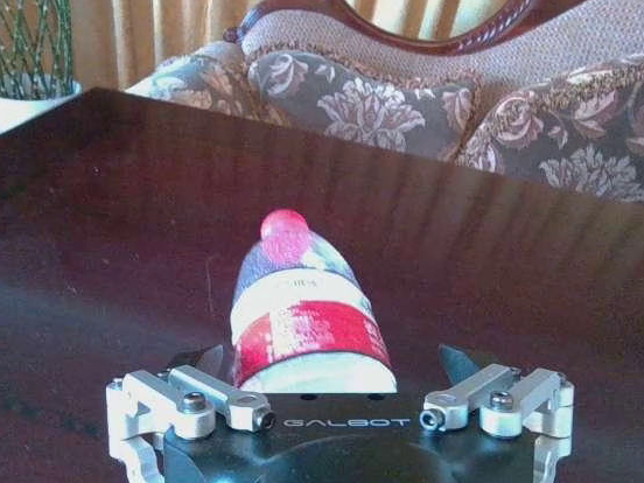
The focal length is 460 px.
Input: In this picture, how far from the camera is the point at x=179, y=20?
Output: roughly 2114 millimeters
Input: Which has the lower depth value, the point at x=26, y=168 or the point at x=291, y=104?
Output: the point at x=26, y=168
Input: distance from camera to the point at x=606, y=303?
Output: roughly 338 millimeters
